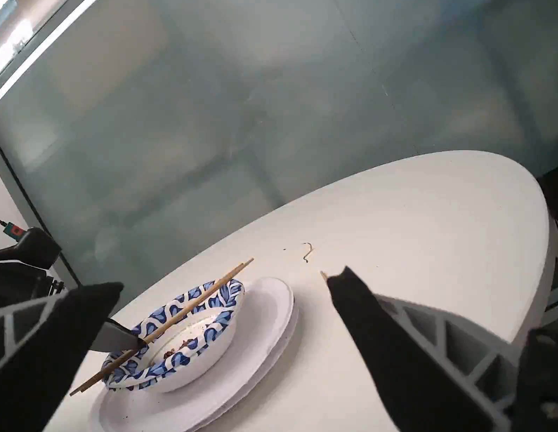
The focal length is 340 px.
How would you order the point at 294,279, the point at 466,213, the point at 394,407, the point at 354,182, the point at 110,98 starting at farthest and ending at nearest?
the point at 110,98
the point at 354,182
the point at 294,279
the point at 466,213
the point at 394,407

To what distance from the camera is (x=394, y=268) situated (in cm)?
36.7

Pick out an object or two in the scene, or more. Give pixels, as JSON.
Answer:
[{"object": "blue-patterned dish", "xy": [156, 366]}]

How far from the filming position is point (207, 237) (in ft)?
3.920

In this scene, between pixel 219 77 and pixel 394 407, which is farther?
pixel 219 77

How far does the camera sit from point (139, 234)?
1224 millimetres

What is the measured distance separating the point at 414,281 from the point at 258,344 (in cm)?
15.9

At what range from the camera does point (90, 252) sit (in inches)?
50.42

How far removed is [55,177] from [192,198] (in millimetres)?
593

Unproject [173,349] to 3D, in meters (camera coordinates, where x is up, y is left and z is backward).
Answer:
(-0.167, 0.127, -0.408)

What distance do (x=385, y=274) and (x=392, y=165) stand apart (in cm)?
45.1

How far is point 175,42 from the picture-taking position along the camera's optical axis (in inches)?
39.28

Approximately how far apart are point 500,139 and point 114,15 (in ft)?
4.083

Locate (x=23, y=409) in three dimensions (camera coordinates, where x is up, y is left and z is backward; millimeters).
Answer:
(-44, 55, -62)

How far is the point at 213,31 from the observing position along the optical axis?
38.21 inches

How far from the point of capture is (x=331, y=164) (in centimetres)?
104.9

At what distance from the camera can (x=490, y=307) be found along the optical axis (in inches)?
9.60

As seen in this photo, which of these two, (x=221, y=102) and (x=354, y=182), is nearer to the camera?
(x=354, y=182)
